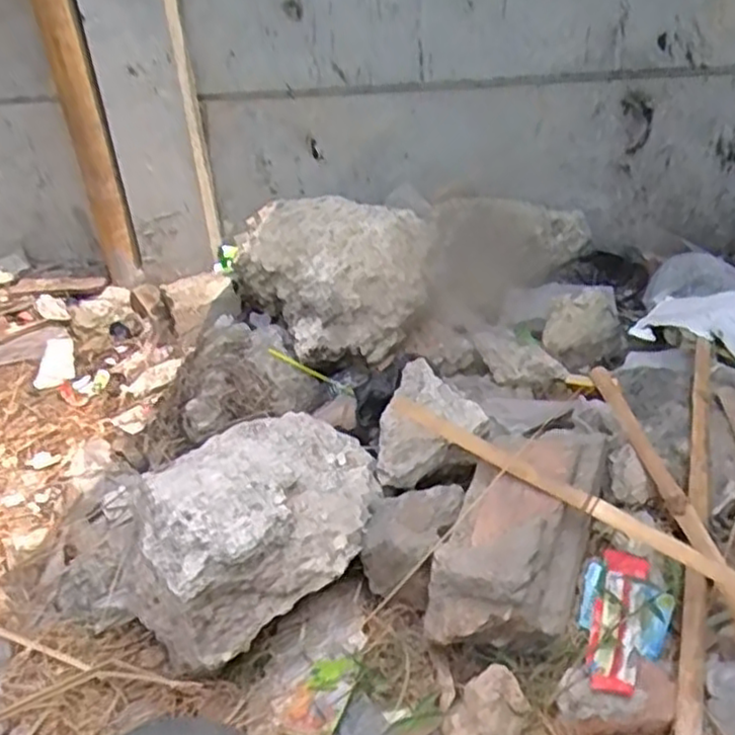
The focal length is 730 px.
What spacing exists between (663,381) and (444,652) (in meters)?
0.576

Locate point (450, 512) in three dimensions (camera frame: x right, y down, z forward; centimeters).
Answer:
(10.5, 18.4, 92.5)

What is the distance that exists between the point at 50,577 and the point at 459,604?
1.856 ft

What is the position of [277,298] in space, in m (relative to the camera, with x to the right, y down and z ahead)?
(-0.161, -0.125, 1.315)

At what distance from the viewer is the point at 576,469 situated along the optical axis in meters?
0.938

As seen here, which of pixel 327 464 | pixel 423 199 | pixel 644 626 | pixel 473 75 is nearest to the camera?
pixel 644 626

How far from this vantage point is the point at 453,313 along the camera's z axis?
1293 mm

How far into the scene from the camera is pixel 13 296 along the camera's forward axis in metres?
1.566

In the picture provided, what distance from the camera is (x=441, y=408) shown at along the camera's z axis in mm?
1038

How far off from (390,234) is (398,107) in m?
0.406

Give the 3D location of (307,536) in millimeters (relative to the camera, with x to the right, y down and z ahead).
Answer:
(-73, 206, 890)

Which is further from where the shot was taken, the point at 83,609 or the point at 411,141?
the point at 411,141

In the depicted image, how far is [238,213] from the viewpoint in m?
1.630

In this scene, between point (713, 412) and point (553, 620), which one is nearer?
point (553, 620)

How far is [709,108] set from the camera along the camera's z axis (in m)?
1.366

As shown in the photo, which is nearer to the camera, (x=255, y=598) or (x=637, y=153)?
(x=255, y=598)

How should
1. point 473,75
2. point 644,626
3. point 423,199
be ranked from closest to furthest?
point 644,626 → point 473,75 → point 423,199

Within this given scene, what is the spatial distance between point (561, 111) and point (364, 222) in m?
0.484

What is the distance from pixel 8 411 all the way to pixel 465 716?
948 millimetres

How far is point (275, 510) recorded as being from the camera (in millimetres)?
857

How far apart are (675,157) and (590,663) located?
101.3cm

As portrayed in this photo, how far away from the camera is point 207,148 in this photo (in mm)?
1547

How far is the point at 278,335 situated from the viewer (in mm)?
1240
